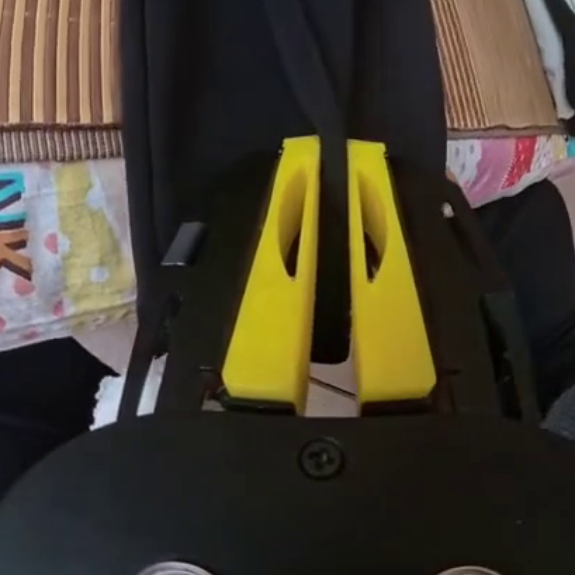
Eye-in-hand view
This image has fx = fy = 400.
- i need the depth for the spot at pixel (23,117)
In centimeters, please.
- I'd estimate 13 centimeters.
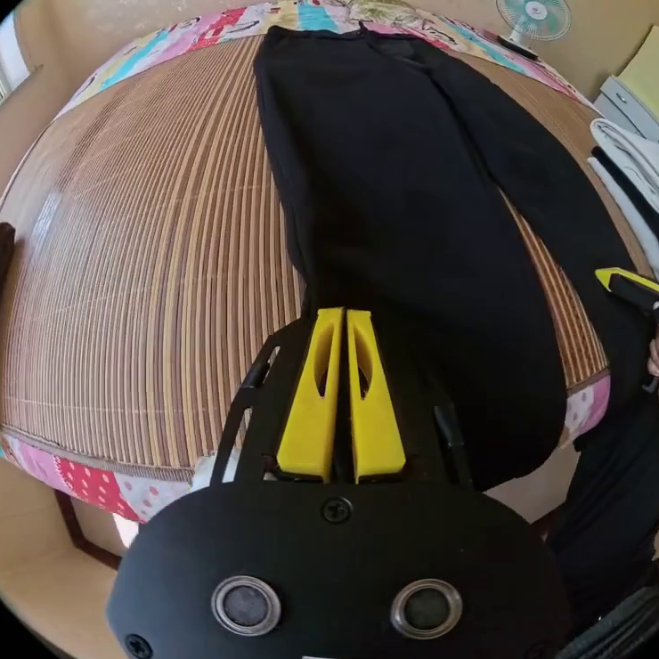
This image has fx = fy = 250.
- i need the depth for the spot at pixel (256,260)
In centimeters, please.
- I'd estimate 22 centimeters.
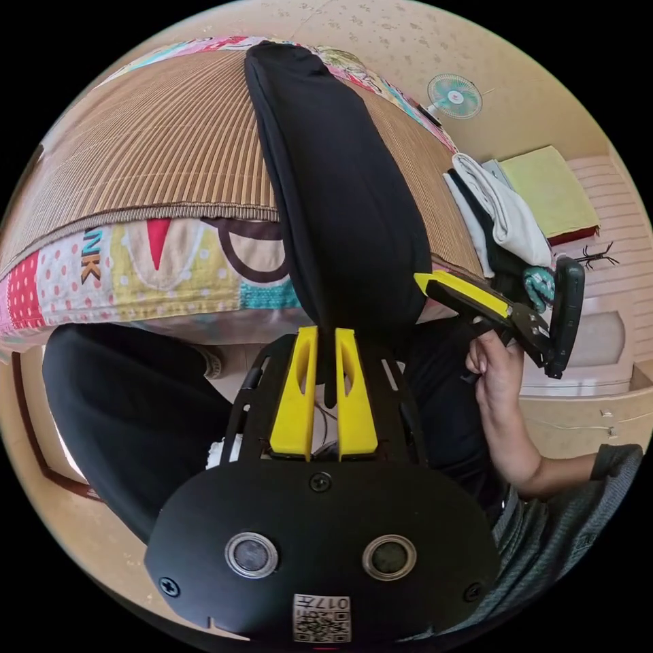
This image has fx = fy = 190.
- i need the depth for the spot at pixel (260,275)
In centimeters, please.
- I'd estimate 18 centimeters.
